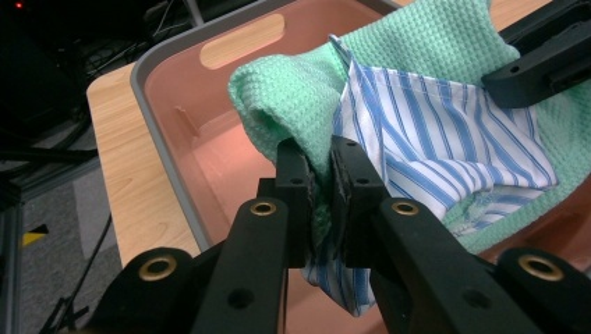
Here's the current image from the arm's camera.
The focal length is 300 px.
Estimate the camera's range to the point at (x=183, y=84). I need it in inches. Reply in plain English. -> Measured from the camera, the point at (x=183, y=84) is 10.0 inches away.
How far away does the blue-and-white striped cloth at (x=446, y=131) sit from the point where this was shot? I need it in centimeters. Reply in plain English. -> Relative to the camera, the blue-and-white striped cloth at (x=446, y=131) sits at a depth of 12.0 centimeters.
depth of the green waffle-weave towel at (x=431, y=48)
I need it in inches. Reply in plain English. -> Along the camera's viewing axis, the green waffle-weave towel at (x=431, y=48) is 4.8 inches out.
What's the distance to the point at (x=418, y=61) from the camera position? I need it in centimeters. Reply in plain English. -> The range from the camera to the point at (x=418, y=61) is 12.6 centimeters.
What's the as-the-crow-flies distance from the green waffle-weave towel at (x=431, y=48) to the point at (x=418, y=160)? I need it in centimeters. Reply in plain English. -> In the real scene, the green waffle-weave towel at (x=431, y=48) and the point at (x=418, y=160) are separated by 4.9 centimeters, point to point.
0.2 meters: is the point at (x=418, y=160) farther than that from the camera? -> no
